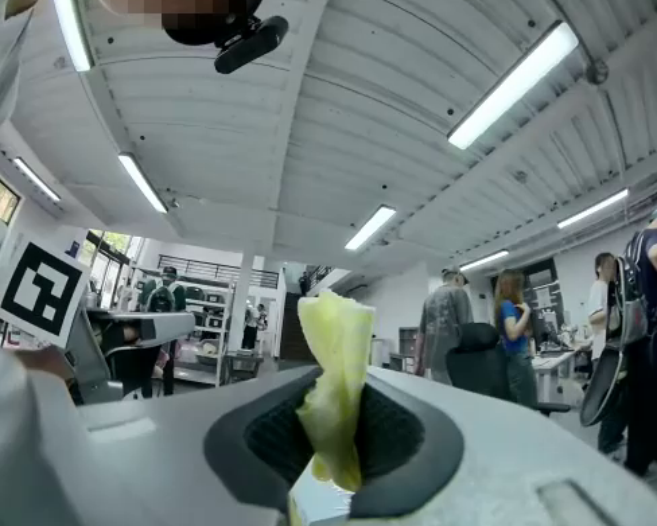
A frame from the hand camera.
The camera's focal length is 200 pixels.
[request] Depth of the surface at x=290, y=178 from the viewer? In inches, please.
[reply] 94.1
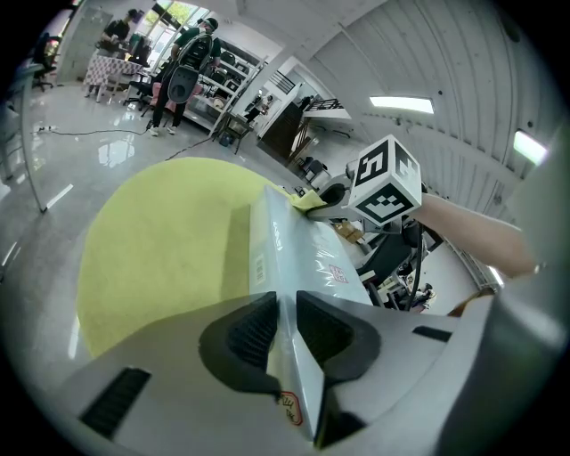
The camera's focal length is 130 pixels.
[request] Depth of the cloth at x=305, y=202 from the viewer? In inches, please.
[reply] 10.1
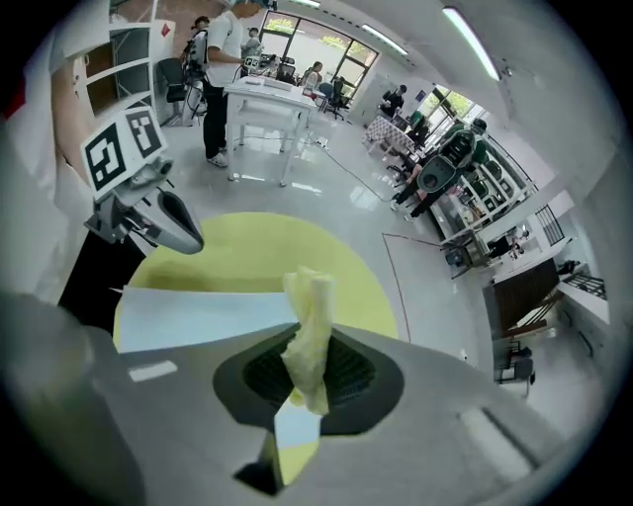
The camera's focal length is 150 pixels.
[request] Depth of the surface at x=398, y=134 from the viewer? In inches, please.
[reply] 93.3
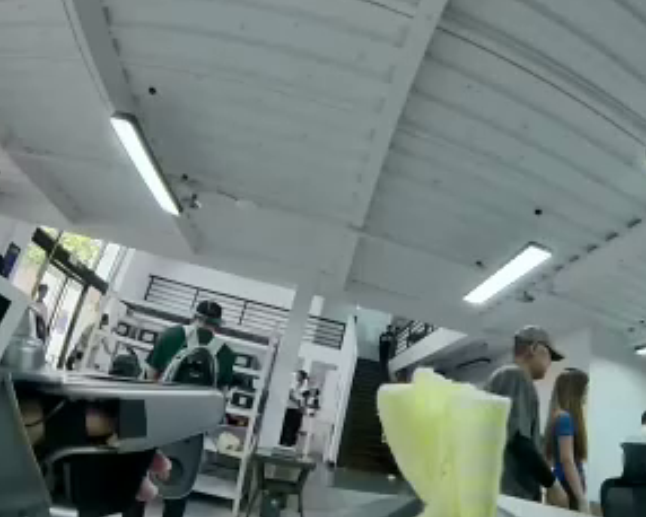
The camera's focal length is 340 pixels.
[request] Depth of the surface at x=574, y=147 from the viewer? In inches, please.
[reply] 66.6
